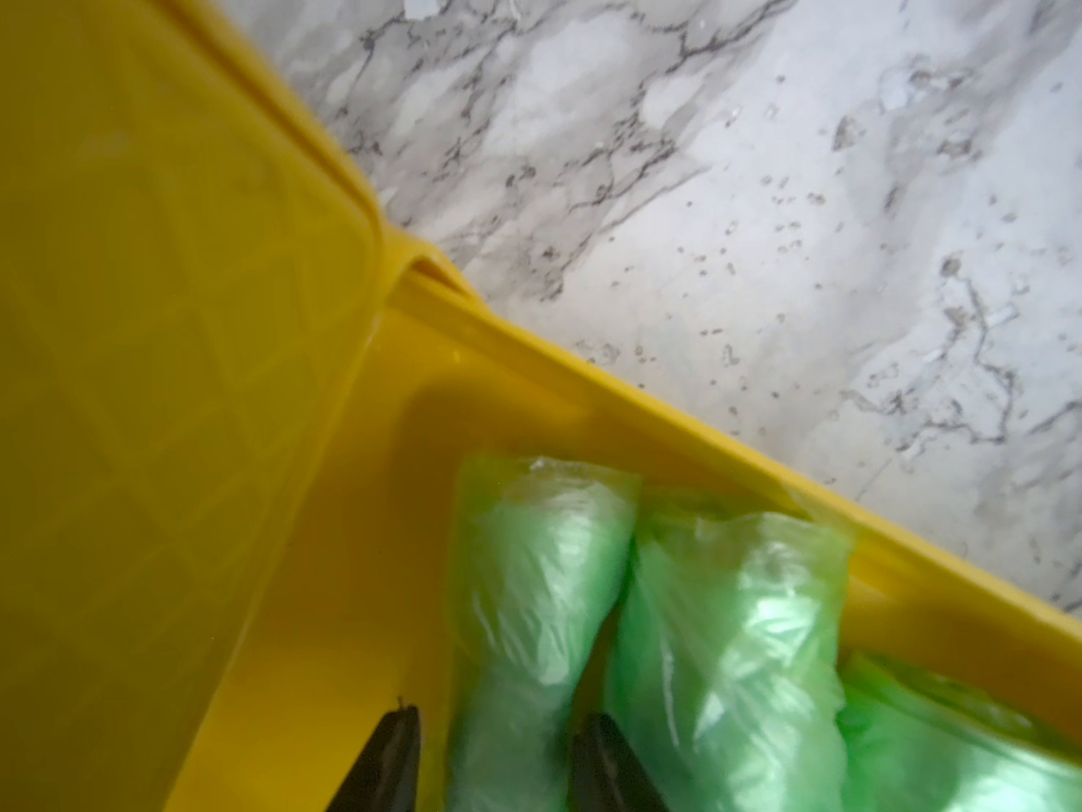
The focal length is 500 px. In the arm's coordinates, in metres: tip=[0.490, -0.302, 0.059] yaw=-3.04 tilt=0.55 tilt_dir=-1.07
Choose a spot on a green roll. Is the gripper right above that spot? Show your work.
Green roll: at (976, 798)
Where the gripper would land: (490, 732)
Offset right in the image ≈ 0.079 m
Offset up in the image ≈ -0.002 m
Image right, in the arm's axes = (cos(yaw), sin(yaw)) = (cos(-3.04), sin(-3.04)) = (-0.995, -0.101)
Image up, in the arm's axes = (-sin(yaw), cos(yaw)) = (0.101, -0.995)
Move = offset right × image right + offset up × image up = 0.079 × (-0.995, -0.101) + (-0.002) × (0.101, -0.995) = (-0.079, -0.006) m
Goal = tip + move = (0.490, -0.302) + (-0.079, -0.006) = (0.411, -0.308) m
Distance to move = √((-0.079)² + (-0.006)²) = 0.079 m
Lined up (within 0.02 m)? 0.079 ≥ 0.02, so no
